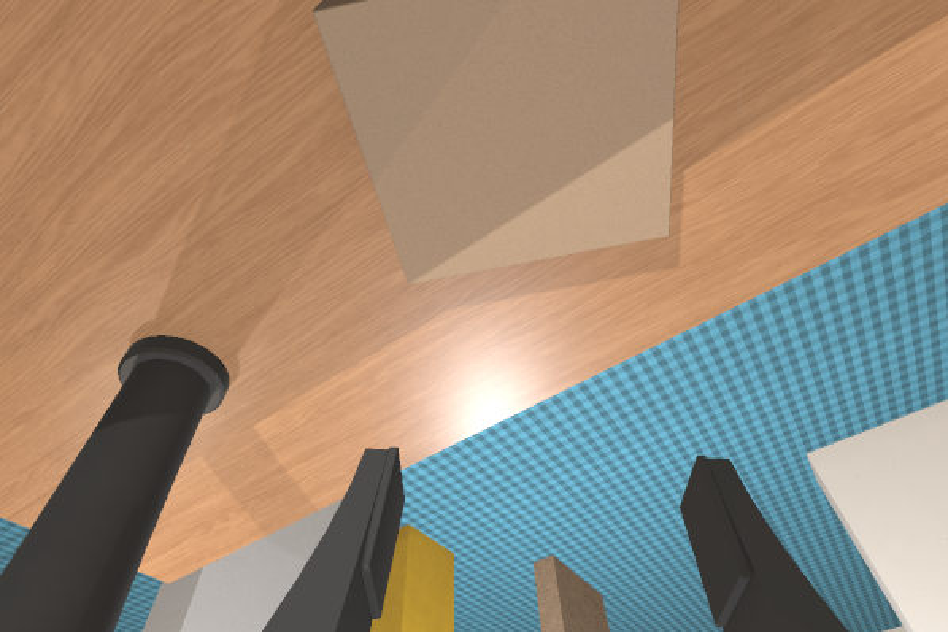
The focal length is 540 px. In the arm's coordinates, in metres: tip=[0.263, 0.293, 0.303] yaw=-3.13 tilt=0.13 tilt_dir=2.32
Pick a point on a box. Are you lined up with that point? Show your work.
Box: pixel (508, 123)
Spot straight below the gripper: (487, 100)
Error right in the picture: about 0.013 m
Error up in the picture: about -0.012 m
Picture right, in the arm's axes = (cos(yaw), sin(yaw)) = (cos(-3.13), sin(-3.13)) = (-1.000, -0.012)
Picture up, in the arm's axes = (-sin(yaw), cos(yaw)) = (0.012, -1.000)
Move = error right * picture right + error up * picture up = 0.013 * (-1.000, -0.012) + (-0.012) * (0.012, -1.000) = (-0.013, 0.012) m
New position = tip + move = (0.263, 0.293) + (-0.013, 0.012) = (0.250, 0.305) m
Length of the move = sqrt((-0.013)^2 + 0.012^2) = 0.018 m
Lined up (within 0.02 m)? 0.018 < 0.02, so yes
